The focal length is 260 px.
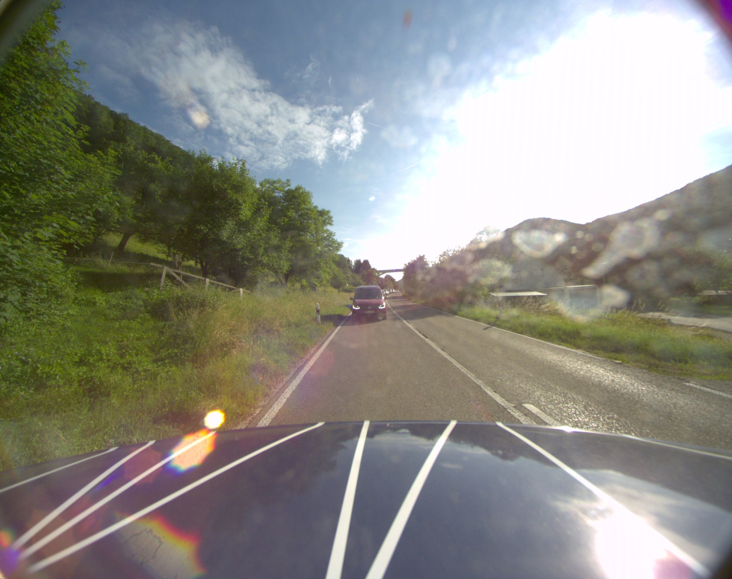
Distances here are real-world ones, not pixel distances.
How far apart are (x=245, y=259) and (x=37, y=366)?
11.3 m

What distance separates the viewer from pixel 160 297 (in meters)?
9.46

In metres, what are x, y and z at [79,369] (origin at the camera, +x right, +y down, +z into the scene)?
(-5.22, 1.39, 4.66)

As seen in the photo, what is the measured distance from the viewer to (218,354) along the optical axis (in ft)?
19.5

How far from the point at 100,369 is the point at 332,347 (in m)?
4.87

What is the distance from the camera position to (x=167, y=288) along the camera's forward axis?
10197 mm

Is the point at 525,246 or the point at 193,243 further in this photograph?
the point at 525,246

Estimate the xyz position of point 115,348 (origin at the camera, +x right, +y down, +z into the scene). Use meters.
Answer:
(-5.63, 1.25, 5.74)

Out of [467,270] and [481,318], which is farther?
[467,270]

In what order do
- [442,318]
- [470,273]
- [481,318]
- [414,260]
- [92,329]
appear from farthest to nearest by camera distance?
1. [414,260]
2. [470,273]
3. [442,318]
4. [481,318]
5. [92,329]

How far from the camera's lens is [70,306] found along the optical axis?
6128 mm

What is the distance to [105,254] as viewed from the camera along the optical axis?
682 inches

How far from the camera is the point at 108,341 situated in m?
5.93

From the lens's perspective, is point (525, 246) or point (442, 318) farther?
point (525, 246)

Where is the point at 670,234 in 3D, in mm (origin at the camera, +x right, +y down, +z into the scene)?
(37058, -7083, 31415)

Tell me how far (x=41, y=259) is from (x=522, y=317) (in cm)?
1392

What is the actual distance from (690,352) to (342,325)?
34.9 feet

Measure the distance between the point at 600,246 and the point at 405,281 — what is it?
31.2 metres

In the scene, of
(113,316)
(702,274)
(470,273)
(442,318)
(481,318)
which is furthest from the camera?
(702,274)

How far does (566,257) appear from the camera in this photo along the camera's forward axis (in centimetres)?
6310

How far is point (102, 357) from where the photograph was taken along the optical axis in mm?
4967

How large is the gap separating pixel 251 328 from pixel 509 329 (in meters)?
8.61

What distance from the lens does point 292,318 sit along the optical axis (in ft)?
35.8
